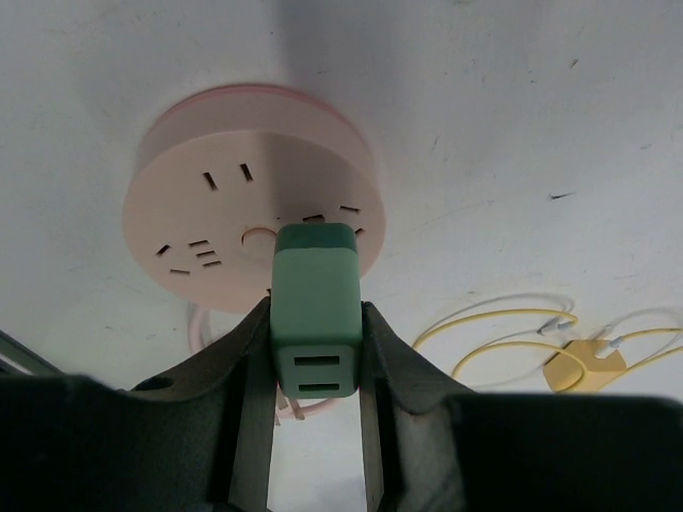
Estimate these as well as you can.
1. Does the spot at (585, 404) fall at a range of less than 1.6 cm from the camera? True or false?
false
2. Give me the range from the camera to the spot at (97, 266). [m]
0.205
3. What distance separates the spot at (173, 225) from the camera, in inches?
6.0
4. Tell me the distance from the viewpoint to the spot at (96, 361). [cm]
27.2
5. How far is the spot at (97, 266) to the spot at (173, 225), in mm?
80
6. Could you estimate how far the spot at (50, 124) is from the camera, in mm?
148
